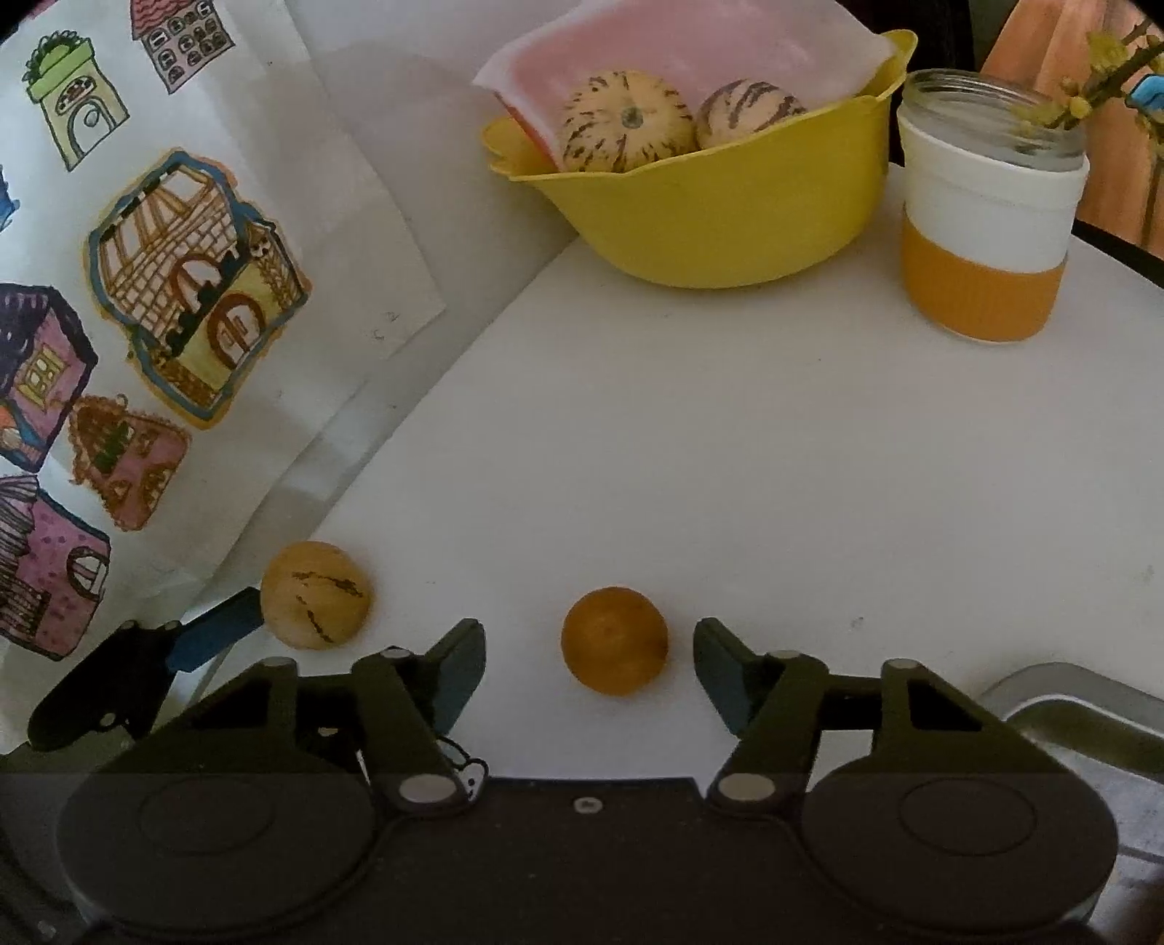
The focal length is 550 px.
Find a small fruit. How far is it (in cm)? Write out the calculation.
Position in the image: (612, 634)
Edge pixels: (582, 598), (646, 683)
Apparent span = √((646 − 582)² + (683 − 598)²) = 106 px
Real span ≈ 3.2 cm
Depth = focal length × real span / apparent span = 550 × 3.2 / 106 = 16.6 cm
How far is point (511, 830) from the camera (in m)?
0.050
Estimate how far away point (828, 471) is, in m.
0.183
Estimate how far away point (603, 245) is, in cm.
23.9
